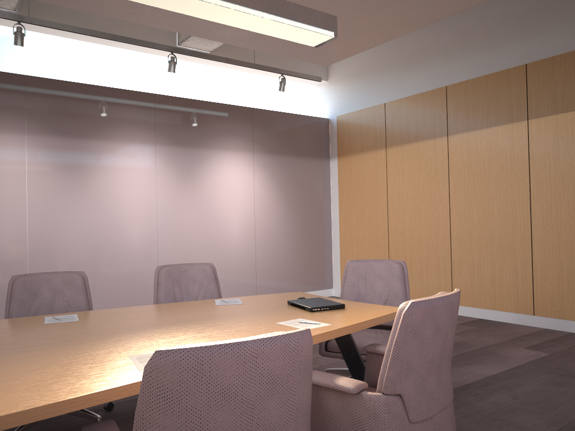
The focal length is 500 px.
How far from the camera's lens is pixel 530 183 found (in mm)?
5738

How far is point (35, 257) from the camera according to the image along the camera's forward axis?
5.76 meters

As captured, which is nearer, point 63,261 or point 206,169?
point 63,261

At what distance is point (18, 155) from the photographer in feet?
18.7

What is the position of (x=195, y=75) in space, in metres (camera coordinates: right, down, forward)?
(-1.37, -2.09, 7.42)

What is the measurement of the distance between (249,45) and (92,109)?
234 cm

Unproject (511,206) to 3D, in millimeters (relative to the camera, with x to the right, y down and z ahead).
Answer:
(2669, -110, 5926)

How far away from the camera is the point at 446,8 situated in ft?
14.3

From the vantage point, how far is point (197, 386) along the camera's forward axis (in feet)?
4.05

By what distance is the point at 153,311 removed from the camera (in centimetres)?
292

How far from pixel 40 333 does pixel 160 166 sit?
14.8ft

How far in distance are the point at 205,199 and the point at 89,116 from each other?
1872 millimetres

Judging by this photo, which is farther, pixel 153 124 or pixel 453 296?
pixel 153 124

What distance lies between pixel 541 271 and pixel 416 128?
8.42ft

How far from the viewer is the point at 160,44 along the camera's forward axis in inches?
212

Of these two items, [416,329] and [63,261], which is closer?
[416,329]

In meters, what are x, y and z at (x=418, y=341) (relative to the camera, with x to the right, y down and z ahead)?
(0.50, 0.48, 1.88)

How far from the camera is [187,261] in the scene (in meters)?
6.90

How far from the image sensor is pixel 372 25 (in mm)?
4681

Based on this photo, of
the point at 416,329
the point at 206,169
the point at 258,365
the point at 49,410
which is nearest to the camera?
the point at 258,365

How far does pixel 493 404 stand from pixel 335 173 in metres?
5.48

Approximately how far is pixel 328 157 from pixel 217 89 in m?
2.20

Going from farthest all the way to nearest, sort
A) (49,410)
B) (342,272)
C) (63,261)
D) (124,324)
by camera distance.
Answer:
(342,272), (63,261), (124,324), (49,410)
